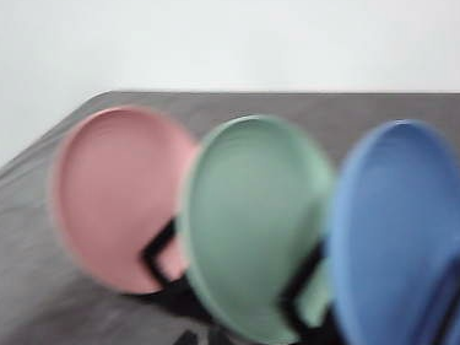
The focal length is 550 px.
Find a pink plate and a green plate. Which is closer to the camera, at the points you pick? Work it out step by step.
Pink plate: pixel (123, 161), depth ≈ 60.6 cm
Green plate: pixel (256, 189), depth ≈ 49.3 cm
Compare the depths: 49.3 < 60.6
Answer: green plate
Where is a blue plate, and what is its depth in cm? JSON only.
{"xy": [404, 224], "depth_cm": 43.0}
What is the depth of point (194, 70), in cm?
99.3
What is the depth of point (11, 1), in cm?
116.0
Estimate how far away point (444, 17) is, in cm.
68.9
